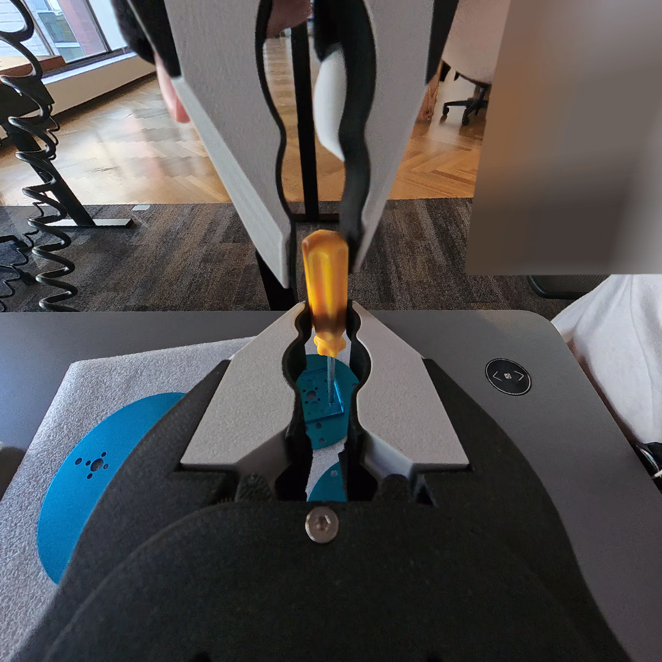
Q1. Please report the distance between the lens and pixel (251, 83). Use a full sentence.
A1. Judging by eye, pixel (251, 83) is 2.7 inches from the camera.

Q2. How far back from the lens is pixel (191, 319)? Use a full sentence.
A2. From where the picture was taken, pixel (191, 319) is about 11.1 inches away.

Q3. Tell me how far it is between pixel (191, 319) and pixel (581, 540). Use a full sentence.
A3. Measured in 3D, the distance from pixel (191, 319) to pixel (581, 540) is 13.4 inches.

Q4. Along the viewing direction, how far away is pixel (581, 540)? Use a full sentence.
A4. Pixel (581, 540) has a depth from the camera of 6.4 inches.

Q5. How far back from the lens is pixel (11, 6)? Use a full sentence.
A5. Seen from the camera, pixel (11, 6) lies at a depth of 116.8 inches.

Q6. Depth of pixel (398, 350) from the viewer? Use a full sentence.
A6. The depth of pixel (398, 350) is 3.9 inches.

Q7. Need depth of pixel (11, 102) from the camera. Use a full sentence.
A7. The range from the camera to pixel (11, 102) is 41.3 inches.

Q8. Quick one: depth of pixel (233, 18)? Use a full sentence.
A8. Pixel (233, 18) appears at a camera distance of 2.5 inches.

